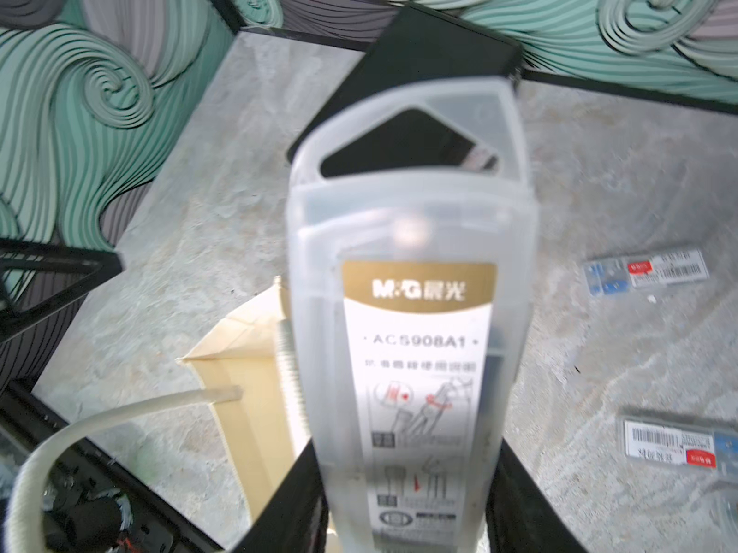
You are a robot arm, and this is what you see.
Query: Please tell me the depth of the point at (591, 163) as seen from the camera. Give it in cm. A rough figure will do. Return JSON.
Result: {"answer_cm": 39}
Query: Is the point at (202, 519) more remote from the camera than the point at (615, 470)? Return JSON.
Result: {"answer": true}
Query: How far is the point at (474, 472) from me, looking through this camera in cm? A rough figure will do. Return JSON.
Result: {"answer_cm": 7}
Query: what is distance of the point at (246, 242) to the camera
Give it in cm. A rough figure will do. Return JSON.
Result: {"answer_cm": 51}
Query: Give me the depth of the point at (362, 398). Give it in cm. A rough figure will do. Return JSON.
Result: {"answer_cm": 6}
